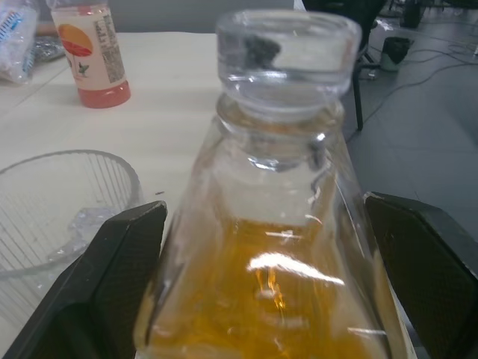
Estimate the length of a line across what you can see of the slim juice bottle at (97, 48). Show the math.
Real size ≈ 6.0 cm
Endpoints: (66, 58), (117, 43)
Size in the image = √((117 - 66)² + (58 - 43)²) = 53 px
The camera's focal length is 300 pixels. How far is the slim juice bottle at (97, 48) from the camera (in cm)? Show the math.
Depth = focal length × real size / size in the image = 300 × 6.0 / 53 = 34.0 cm
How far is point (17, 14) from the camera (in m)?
0.415
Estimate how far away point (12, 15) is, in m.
0.413
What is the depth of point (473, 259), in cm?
5.8
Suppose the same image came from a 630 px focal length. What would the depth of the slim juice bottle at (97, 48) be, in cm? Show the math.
Depth = focal length × real size / size in the image = 630 × 6.0 / 53 = 71.3 cm
